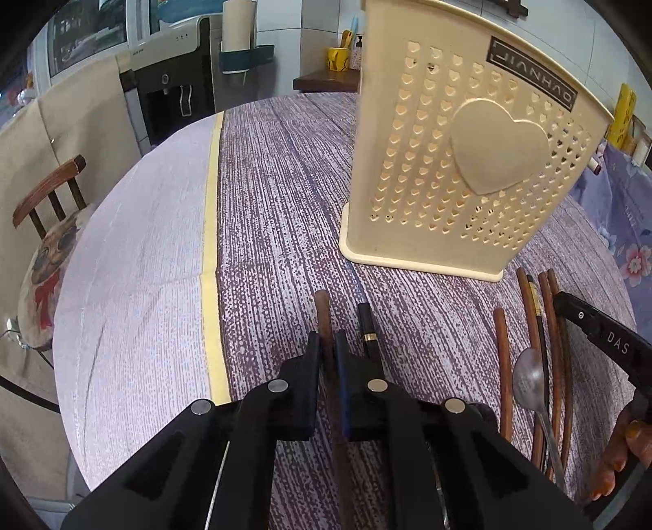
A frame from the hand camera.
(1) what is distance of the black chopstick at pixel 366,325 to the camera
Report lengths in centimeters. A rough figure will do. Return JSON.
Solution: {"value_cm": 13}
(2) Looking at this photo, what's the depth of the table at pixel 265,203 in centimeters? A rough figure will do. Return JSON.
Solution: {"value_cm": 19}
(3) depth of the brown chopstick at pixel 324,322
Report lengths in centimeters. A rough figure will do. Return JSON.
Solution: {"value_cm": 13}
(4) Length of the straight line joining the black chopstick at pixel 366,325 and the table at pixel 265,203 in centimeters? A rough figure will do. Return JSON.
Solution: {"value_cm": 13}
